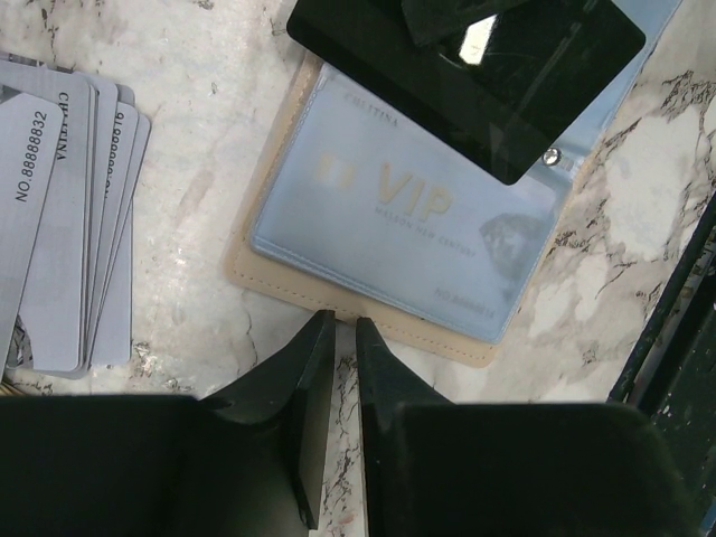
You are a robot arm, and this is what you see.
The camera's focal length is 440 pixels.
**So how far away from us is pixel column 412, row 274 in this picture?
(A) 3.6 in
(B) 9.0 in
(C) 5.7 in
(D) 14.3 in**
C

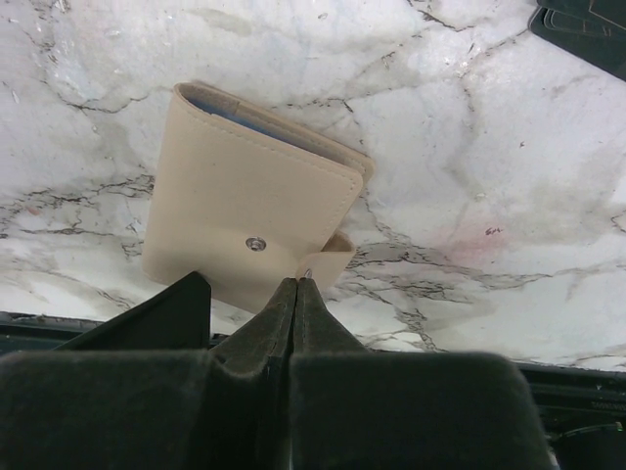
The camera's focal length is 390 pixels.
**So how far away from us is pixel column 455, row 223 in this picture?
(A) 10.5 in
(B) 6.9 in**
B

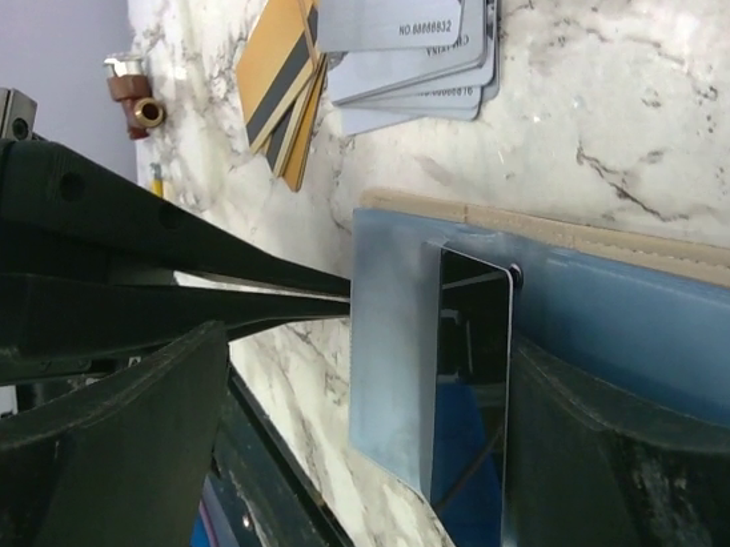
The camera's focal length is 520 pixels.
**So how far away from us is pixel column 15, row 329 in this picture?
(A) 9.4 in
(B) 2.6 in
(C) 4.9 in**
C

